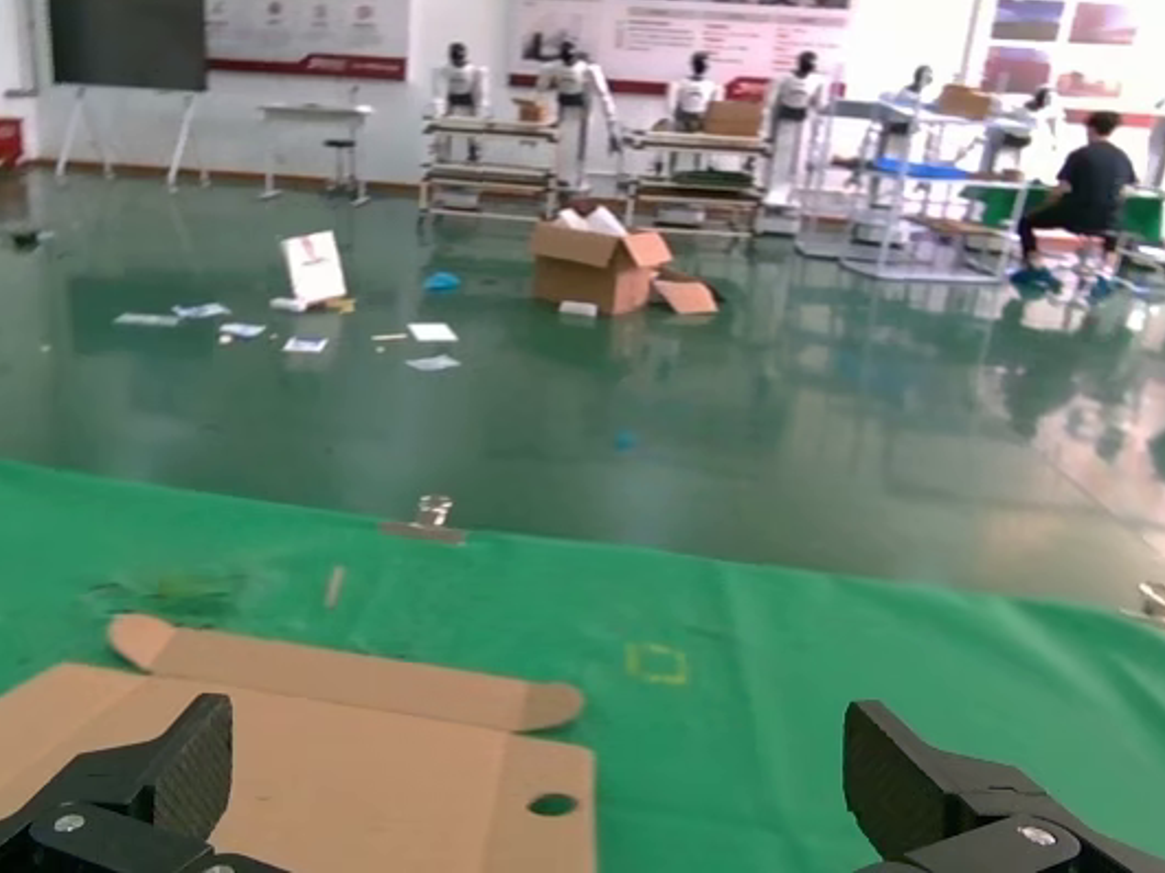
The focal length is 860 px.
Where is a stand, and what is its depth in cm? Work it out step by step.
Location: (123, 40)
Edges: (55, 85), (207, 85)
Size in pixels = 207 − 55 = 152 px
Physical size ≈ 125.9 cm
Depth = focal length × physical size ÷ size in pixels = 860 × 125.9 ÷ 152 = 712.3 cm
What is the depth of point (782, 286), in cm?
548.4
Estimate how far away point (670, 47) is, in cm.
676.5
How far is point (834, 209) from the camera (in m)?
6.696
